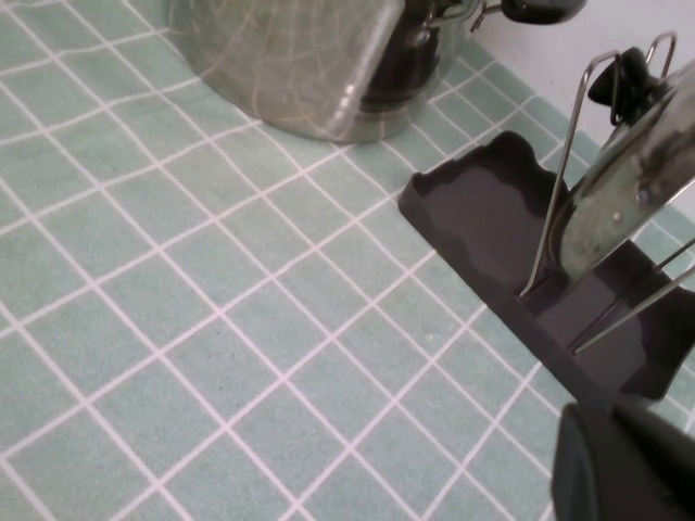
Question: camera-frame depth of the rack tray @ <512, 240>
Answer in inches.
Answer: Depth: 18.7 in.

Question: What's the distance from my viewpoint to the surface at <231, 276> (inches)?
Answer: That's 14.1 in.

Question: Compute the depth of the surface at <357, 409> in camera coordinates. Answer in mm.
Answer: The camera is 342 mm from the surface at <357, 409>.

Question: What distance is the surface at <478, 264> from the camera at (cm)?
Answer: Approximately 42.3 cm.

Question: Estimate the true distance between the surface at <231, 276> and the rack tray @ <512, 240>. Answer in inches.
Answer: That's roughly 8.5 in.

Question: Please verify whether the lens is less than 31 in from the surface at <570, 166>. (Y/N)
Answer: Y.

